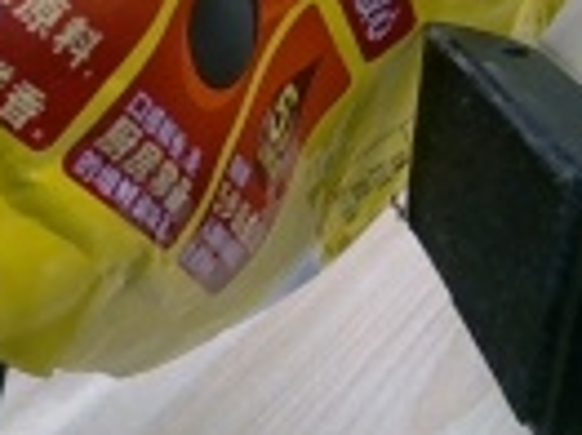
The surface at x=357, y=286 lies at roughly 22.7 cm from the camera.
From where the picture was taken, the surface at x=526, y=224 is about 8.5 cm away.
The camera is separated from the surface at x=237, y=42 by 8.4 cm.
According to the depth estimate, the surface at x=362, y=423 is 20.8 cm from the camera.
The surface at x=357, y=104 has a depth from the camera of 10.4 cm.
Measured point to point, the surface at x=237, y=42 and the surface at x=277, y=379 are 13.1 cm apart.
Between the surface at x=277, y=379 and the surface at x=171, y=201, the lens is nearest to the surface at x=171, y=201.
